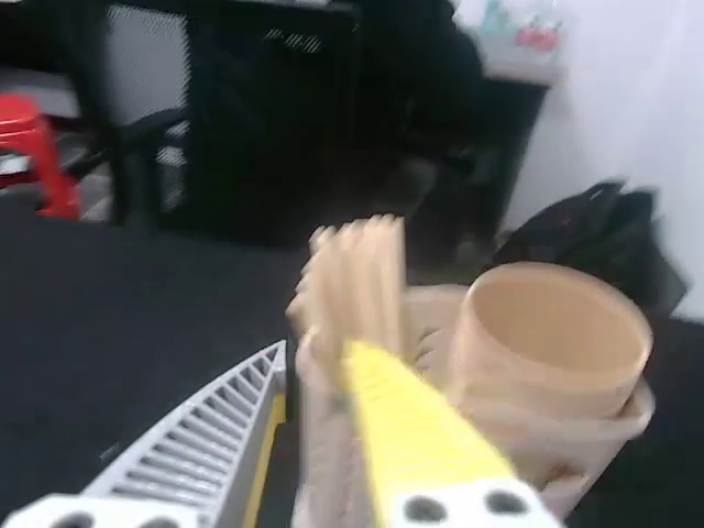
Does point (68,399) or point (608,72) sit farther from the camera?
A. point (608,72) B. point (68,399)

A.

How much is the distance from point (554,103) to point (110,309)?
A. 148.2 inches B. 80.4 inches C. 43.6 inches

B.

Ranking point (299,190) and point (85,432) by distance from the camera, which comes out farther?
A. point (299,190) B. point (85,432)

A.

